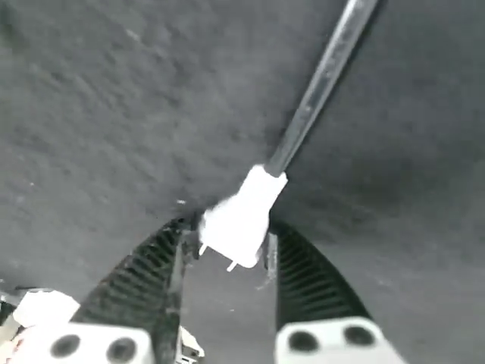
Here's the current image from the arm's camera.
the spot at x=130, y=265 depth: 10.0 centimeters
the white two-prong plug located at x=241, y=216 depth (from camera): 10.9 centimeters
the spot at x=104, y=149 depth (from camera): 11.0 centimeters
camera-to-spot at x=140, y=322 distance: 8.2 centimeters
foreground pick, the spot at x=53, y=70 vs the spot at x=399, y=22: the spot at x=399, y=22
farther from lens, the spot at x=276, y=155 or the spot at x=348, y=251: the spot at x=348, y=251
